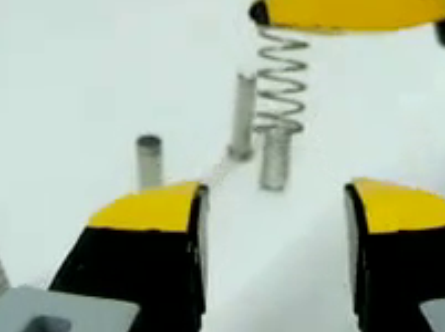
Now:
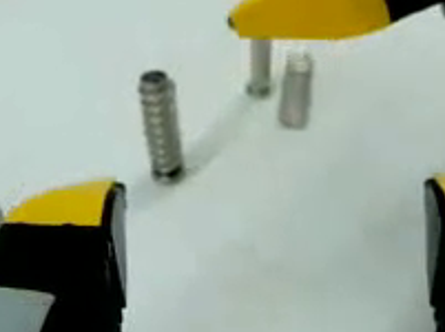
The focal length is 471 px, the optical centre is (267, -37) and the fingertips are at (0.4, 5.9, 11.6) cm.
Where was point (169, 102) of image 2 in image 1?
[162, 166]
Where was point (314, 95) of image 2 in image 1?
[292, 159]
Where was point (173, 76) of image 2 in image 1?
[165, 140]
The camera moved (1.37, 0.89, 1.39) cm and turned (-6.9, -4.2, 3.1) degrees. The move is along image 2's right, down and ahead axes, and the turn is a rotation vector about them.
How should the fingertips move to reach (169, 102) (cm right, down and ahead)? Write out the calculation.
Same point in image 1: (162, 166)
Lens distortion: large, but it has little effect on this depth
With the camera's turn undone = (162, 166) rotated by (6.9, 4.2, -3.1) degrees = (210, 104)
Shift in x = 210 - 169 = 41 px
Pixels from centre = 210 - 267 = -57 px
Depth = (focal length · move right - pixels from centre · move ahead) / shift = (471 · 1.37 - (-57) · 1.39) / 41 = (645.27 - (-79.23)) / 41 = 724.5 / 41 = 17.7 cm
Right of the camera ≈ -3.9 cm
Down from the camera ≈ 5.5 cm
Offset = (right, down, depth) - fingertips = (-3.9, 5.5, 17.7) - (0.4, 5.9, 11.6) = (-4.3, -0.4, 6.1) cm
Would closing now pinch that exact spot? no
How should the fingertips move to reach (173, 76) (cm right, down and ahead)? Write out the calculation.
Same point in image 1: (165, 140)
Lens distortion: too large to triangulate
Depth by eye ≈ 27.4 cm
Right of the camera ≈ -5.6 cm
Down from the camera ≈ 6.8 cm
Offset = (right, down, depth) - fingertips = (-5.6, 6.8, 27.4) - (0.4, 5.9, 11.6) = (-6.0, 0.9, 15.8) cm
Would closing now pinch that exact spot? no
